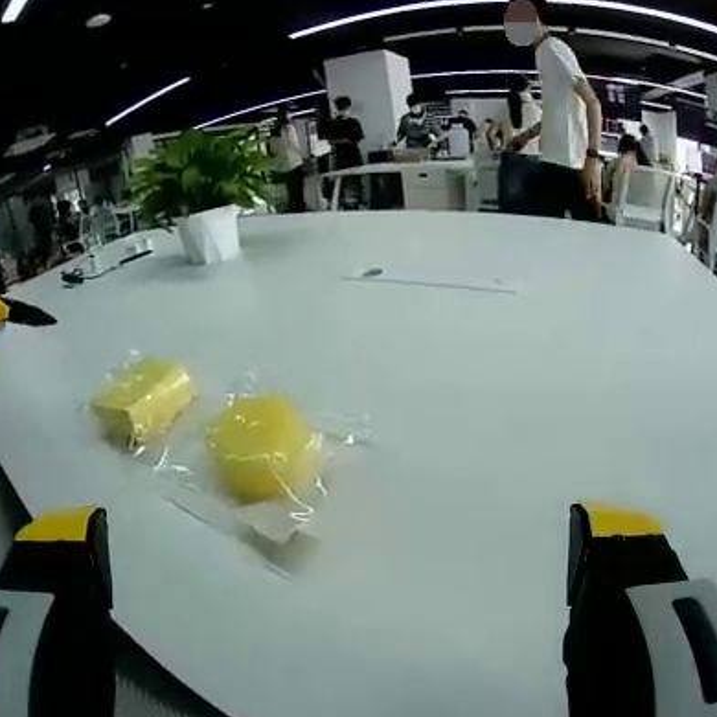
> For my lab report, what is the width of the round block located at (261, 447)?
8 centimetres
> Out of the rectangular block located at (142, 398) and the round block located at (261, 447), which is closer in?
the round block
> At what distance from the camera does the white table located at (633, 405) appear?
28 centimetres
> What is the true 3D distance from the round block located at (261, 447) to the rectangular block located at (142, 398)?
16 centimetres
